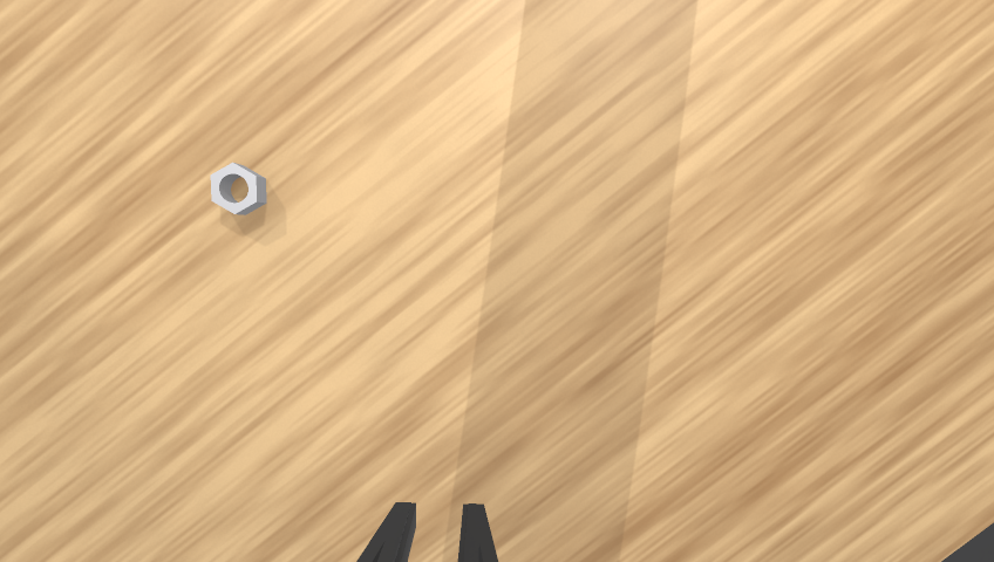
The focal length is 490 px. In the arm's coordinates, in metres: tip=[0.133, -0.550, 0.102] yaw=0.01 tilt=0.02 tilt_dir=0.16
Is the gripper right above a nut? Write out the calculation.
Nut: pixel (225, 183)
Going straight down, the gripper lands at: (454, 406)
Offset right in the picture ≈ -0.085 m
Offset up in the picture ≈ 0.085 m
Picture right, in the arm's axes = (cos(yaw), sin(yaw)) = (cos(0.01), sin(0.01)) = (1.000, 0.010)
Picture up, in the arm's axes = (-sin(yaw), cos(yaw)) = (-0.010, 1.000)
Move = offset right × picture right + offset up × picture up = -0.085 × (1.000, 0.010) + 0.085 × (-0.010, 1.000) = (-0.086, 0.084) m
Goal = tip + move = (0.133, -0.550) + (-0.086, 0.084) = (0.047, -0.466) m
Distance to move = √((-0.086)² + 0.084²) = 0.120 m
Lined up (within 0.02 m)? 0.120 ≥ 0.02, so no
